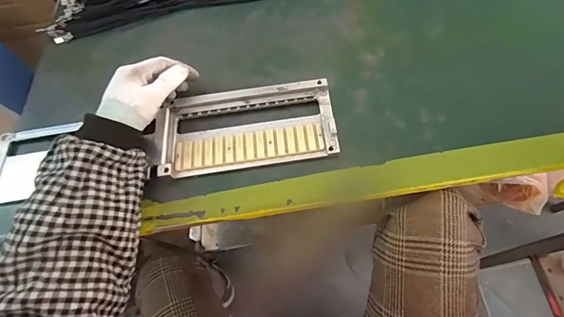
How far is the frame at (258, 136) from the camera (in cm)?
39.6
